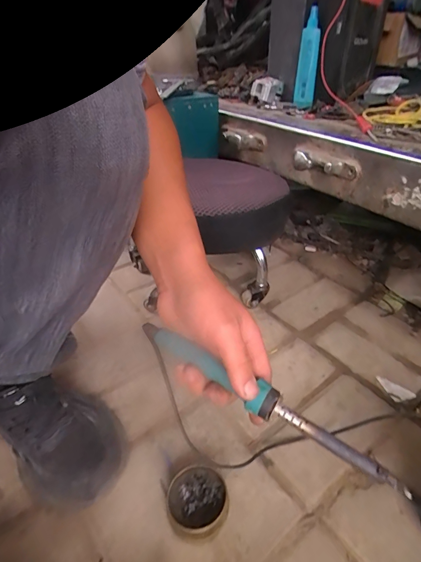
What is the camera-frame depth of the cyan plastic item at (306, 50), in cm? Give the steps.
Edges: (315, 5), (301, 108)
Physical span across the view ≈ 24.4 cm
Span in the image = √((315 − 301)² + (108 − 5)²) = 104 px
Focal length ≈ 340 px
Depth = focal length × physical span ÷ span in the image = 340 × 24.4 ÷ 104 = 79.8 cm
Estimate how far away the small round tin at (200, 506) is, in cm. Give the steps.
Edges: (197, 464), (197, 539)
Physical span across the view ≈ 8.4 cm
Span in the image = 539 − 464 = 75 px
Depth = focal length × physical span ÷ span in the image = 340 × 8.4 ÷ 75 = 38.1 cm
